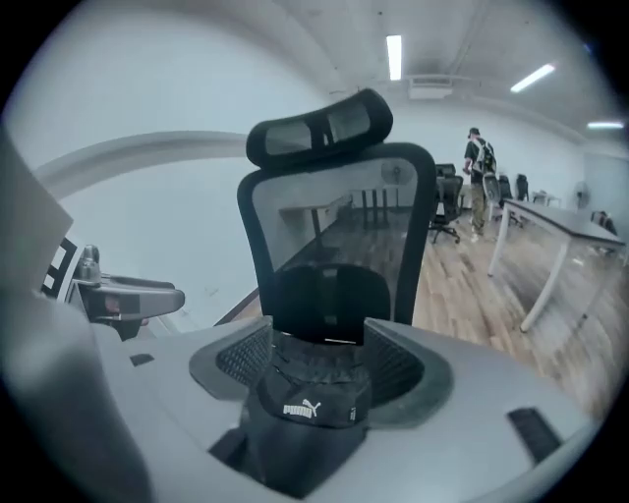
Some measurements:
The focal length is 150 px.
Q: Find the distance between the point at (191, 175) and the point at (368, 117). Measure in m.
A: 1.154 meters.
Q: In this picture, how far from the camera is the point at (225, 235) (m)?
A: 1.083 meters.
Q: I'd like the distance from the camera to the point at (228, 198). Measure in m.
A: 1.083 meters.
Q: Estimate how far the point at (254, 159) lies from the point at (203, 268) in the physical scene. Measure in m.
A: 0.960 meters.
